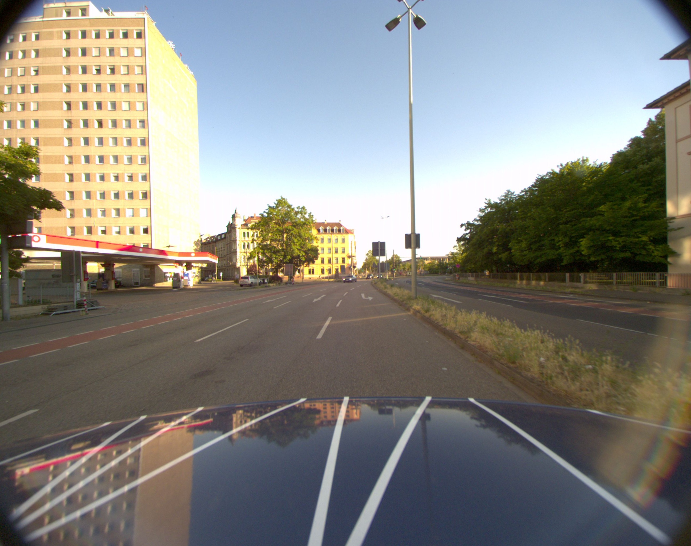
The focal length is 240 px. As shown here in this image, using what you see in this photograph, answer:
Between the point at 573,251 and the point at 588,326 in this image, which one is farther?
the point at 573,251

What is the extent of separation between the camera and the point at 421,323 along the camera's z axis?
299 inches

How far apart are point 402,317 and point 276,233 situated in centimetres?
3842

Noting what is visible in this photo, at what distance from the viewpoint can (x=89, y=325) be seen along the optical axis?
975cm

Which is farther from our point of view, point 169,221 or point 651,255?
point 169,221

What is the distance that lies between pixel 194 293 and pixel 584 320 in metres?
29.2

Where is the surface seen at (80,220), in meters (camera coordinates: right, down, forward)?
(-41.41, -8.61, 37.74)

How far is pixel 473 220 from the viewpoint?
114ft

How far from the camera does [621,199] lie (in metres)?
19.4

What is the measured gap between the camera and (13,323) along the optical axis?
10.0 meters

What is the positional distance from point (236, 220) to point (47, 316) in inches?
2831

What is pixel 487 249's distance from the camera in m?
26.8

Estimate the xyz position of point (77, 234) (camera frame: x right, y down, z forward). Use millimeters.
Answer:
(-41798, -6405, 37728)

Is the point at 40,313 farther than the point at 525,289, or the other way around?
the point at 525,289

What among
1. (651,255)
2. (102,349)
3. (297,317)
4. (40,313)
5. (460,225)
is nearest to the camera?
(102,349)

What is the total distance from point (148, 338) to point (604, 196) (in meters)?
31.5

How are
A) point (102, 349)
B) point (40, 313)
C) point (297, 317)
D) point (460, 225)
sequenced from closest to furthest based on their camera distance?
point (102, 349) < point (297, 317) < point (40, 313) < point (460, 225)

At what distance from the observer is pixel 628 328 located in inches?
266

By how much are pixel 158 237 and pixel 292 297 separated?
33.9 metres

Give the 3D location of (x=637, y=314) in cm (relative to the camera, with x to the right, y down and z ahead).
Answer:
(1079, 144, 901)

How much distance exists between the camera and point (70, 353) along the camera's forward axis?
5863 mm

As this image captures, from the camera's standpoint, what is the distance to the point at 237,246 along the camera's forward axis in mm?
77464

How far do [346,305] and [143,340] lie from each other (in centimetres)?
817
